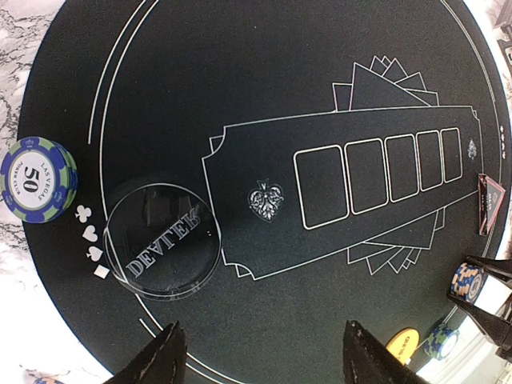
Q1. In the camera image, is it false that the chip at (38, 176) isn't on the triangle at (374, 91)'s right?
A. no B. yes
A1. A

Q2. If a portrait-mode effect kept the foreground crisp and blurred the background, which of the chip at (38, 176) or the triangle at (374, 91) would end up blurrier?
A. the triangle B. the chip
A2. A

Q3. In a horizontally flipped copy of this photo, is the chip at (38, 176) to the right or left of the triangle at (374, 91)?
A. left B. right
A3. B

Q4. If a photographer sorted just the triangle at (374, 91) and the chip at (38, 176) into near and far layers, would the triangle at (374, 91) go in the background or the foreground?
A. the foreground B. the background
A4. B

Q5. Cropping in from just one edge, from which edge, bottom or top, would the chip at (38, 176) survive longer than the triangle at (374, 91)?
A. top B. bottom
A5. A

